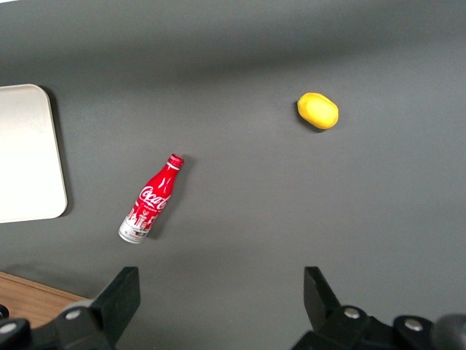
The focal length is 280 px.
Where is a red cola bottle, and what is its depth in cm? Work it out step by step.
Pixel: (153, 200)
Edge pixels: (127, 241), (178, 156)
Apparent size = √((178 − 127)² + (241 − 156)²) = 99 px
Actual size ≈ 19.4 cm
Depth = focal length × actual size ÷ apparent size = 280 × 19.4 ÷ 99 = 54.9 cm
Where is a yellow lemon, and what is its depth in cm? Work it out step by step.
Pixel: (317, 111)
Edge pixels: (300, 98), (337, 123)
Apparent size = √((337 − 300)² + (123 − 98)²) = 45 px
Actual size ≈ 8.3 cm
Depth = focal length × actual size ÷ apparent size = 280 × 8.3 ÷ 45 = 51.6 cm
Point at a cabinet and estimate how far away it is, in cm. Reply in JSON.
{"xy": [30, 306], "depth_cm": 53.5}
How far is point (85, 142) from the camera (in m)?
0.565
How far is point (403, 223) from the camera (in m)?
0.583
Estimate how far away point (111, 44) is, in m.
0.539
